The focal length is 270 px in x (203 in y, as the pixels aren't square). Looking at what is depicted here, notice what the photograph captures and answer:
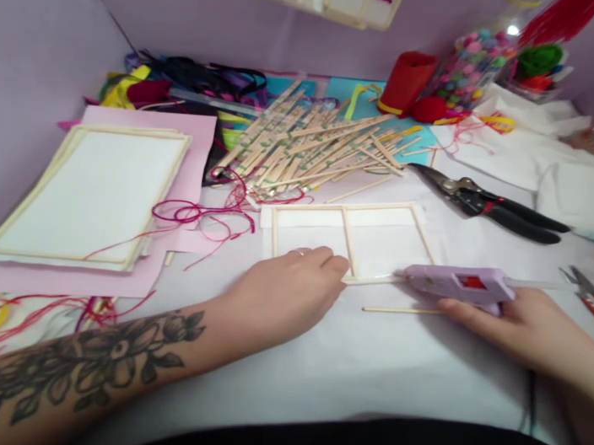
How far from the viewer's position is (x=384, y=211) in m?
0.314

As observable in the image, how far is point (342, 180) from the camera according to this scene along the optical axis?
0.338 metres

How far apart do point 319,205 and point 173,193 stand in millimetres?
168

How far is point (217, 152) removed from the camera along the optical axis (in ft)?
1.166

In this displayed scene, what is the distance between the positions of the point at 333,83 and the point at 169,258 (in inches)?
17.47

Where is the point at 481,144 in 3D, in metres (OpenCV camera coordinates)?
(0.279, -0.157, 0.363)

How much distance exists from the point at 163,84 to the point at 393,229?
0.403 m

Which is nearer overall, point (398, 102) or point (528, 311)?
point (528, 311)

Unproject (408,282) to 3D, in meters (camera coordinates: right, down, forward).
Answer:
(0.112, 0.078, 0.263)

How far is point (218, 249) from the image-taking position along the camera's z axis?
29.8cm

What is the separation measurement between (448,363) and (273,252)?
213mm

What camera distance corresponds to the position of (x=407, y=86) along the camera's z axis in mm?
334

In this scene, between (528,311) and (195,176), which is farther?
(195,176)

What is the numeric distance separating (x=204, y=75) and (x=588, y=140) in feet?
1.956

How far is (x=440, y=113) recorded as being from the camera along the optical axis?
0.366 m

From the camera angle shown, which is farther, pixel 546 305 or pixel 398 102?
pixel 398 102

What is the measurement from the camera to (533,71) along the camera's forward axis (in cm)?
31.9

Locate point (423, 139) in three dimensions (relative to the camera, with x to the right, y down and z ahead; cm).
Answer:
(19.2, -16.7, 37.0)

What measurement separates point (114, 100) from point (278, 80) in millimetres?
239

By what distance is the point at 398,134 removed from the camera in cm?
37.3

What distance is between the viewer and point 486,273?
20.9cm
